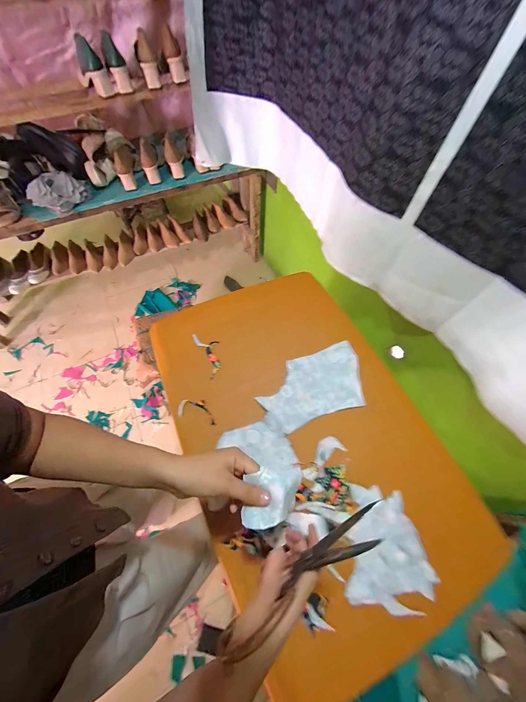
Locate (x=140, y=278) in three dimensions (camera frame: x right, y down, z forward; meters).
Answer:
(-0.774, -0.458, 1.577)

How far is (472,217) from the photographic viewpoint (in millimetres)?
494

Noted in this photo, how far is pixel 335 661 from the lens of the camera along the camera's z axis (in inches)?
15.11

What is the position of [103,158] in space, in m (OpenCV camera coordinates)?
(-0.592, -0.714, 0.924)

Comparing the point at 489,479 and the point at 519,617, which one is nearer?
the point at 519,617

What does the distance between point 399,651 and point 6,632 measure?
0.526 m

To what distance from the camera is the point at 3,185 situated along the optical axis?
36.27 inches

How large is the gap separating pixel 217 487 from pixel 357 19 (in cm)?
91.5

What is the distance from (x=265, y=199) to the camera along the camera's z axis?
1.239 meters

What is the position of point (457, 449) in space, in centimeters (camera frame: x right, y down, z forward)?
(61.6, 31.3, 79.1)

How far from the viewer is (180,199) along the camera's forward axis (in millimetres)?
1764

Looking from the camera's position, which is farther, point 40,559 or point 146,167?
point 146,167

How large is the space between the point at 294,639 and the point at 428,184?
0.885 m

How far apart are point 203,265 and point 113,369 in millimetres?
861

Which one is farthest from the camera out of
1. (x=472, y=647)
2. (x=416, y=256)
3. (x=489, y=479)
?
(x=489, y=479)

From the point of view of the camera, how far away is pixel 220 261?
5.469 ft

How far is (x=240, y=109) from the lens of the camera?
39.60 inches

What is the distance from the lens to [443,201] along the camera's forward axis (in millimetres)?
517

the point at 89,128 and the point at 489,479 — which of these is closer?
the point at 489,479

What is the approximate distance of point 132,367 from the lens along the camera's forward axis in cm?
129.9

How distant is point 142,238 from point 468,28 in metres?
1.375

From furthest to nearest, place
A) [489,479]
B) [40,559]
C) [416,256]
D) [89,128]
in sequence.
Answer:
[89,128] → [489,479] → [416,256] → [40,559]

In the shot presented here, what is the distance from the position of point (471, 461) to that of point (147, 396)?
1305mm
